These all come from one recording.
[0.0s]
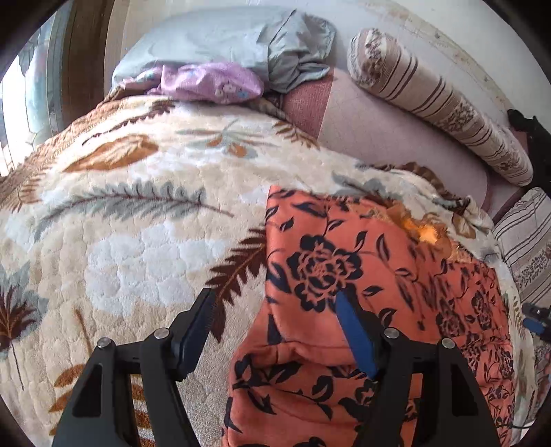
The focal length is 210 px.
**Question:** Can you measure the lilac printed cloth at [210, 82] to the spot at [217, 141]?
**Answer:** 14.2cm

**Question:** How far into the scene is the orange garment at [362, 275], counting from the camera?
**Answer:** 17.1cm

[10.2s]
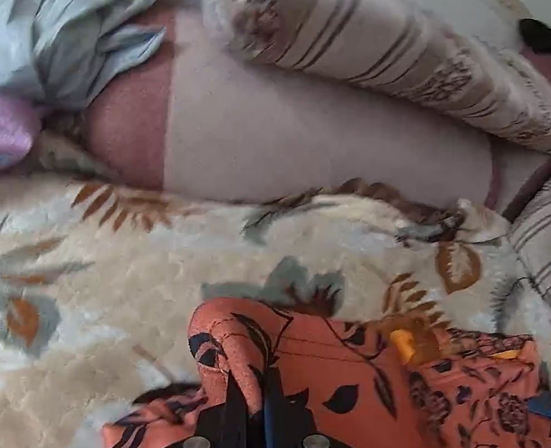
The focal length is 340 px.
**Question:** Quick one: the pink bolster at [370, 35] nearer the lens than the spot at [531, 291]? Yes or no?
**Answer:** Yes

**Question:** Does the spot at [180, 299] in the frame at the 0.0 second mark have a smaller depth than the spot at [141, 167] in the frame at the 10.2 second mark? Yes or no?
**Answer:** Yes

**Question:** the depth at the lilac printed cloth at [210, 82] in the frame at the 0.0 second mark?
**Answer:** 31.1cm

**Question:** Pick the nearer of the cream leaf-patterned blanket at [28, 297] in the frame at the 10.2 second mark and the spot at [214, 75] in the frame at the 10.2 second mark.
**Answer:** The cream leaf-patterned blanket at [28, 297] in the frame at the 10.2 second mark

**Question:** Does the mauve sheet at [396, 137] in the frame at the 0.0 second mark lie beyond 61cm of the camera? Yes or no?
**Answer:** No

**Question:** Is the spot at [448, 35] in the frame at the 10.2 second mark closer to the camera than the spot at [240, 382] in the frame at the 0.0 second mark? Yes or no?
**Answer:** No

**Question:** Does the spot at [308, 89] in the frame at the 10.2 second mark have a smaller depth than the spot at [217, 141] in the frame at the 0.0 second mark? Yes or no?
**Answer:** No

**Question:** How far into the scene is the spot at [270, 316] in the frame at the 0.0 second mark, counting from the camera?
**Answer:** 13.4cm

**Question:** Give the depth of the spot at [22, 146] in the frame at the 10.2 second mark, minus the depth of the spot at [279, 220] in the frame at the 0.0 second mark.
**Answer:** 6.1cm

